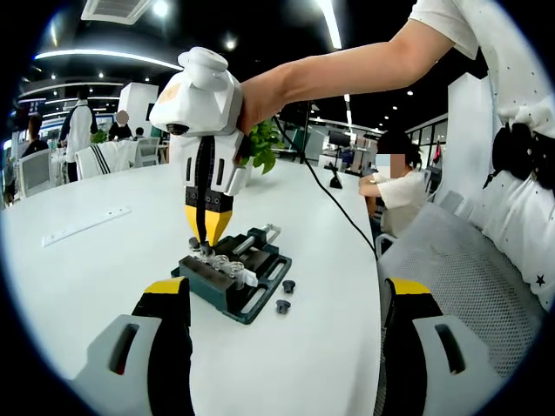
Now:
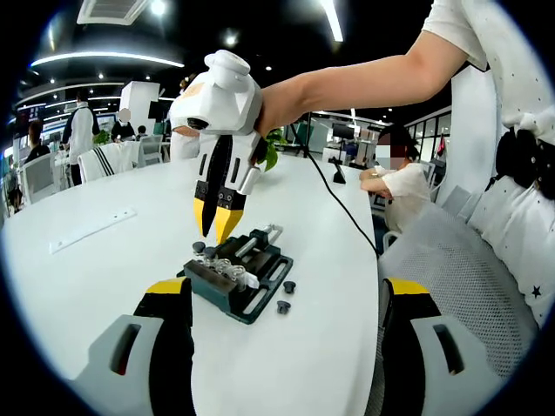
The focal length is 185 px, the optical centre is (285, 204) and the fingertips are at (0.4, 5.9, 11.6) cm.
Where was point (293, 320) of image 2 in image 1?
[292, 319]
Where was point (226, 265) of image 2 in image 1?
[223, 261]
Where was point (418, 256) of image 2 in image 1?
[418, 256]
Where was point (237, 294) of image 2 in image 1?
[235, 292]
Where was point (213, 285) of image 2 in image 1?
[210, 281]
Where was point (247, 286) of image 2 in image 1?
[245, 284]
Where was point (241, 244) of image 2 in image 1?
[239, 243]
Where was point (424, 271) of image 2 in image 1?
[424, 271]
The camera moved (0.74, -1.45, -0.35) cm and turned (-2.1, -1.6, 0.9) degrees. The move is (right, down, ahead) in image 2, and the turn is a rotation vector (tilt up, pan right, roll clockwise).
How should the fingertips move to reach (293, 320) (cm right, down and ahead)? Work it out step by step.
In image 1: (292, 319)
Lens distortion: too large to triangulate
Depth ≈ 20.8 cm
Right of the camera ≈ 1.1 cm
Down from the camera ≈ 15.3 cm
From the fingertips = (right, down, depth) - fingertips = (1.1, 15.3, 20.8) - (0.4, 5.9, 11.6) = (0.7, 9.4, 9.2) cm
Would the fingertips close on that exact spot? no
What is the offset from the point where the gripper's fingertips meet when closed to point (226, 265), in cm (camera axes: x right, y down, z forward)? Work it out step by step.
In image 1: (223, 261)
Lens distortion: small
With the camera's turn undone = (223, 261) rotated by (2.1, 1.6, -0.9) degrees = (230, 254)
Parallax in y = 254 - 265 = -11 px
Pixels from centre = 254 - 204 = 50 px
Depth = (focal length · move down - pixels from centre · move ahead) / parallax = (185 · (-1.45) - 50 · (-0.35)) / (-11) = (-268.25 - (-17.5)) / (-11) = -250.75 / (-11) = 22.8 cm
Right of the camera ≈ -7.8 cm
Down from the camera ≈ 8.1 cm
From the fingertips = (right, down, depth) - fingertips = (-7.8, 8.1, 22.8) - (0.4, 5.9, 11.6) = (-8.2, 2.2, 11.2) cm
Would the fingertips close on that exact spot? no
